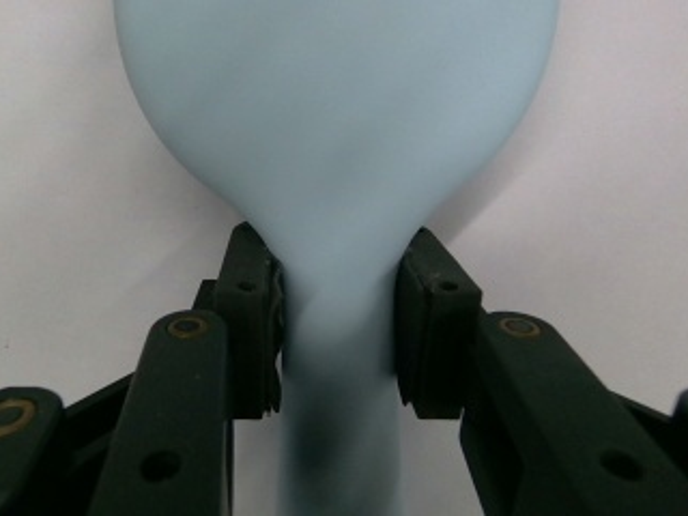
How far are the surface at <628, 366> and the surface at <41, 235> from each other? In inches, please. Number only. 5.8
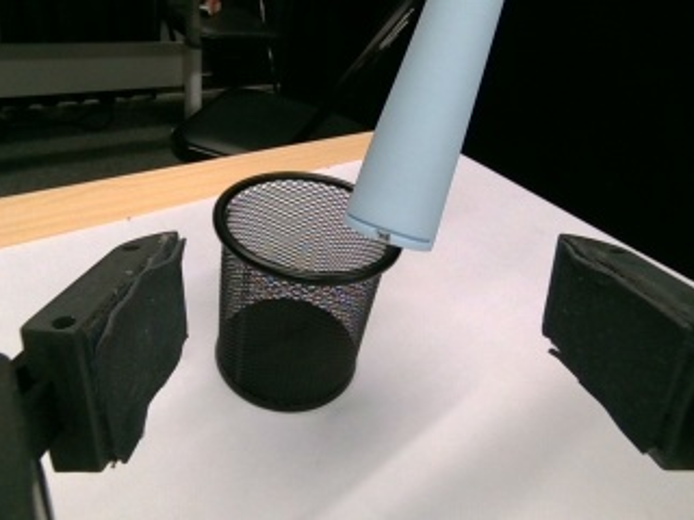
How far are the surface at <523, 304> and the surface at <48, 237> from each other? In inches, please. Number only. 14.6
